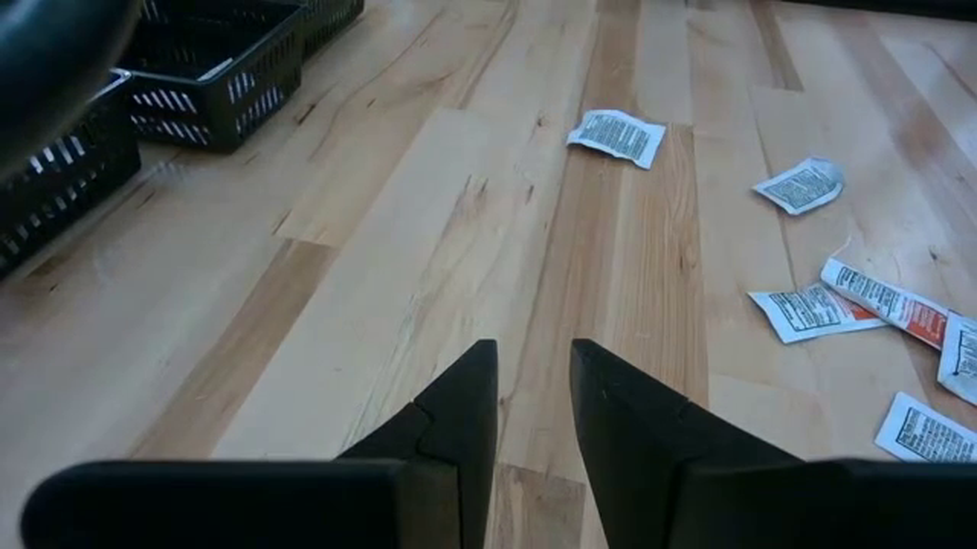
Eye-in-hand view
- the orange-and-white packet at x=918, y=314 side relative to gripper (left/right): right
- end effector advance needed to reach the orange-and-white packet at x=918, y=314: 11 centimeters
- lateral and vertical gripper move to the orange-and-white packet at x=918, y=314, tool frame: 19 centimeters to the right, 4 centimeters down
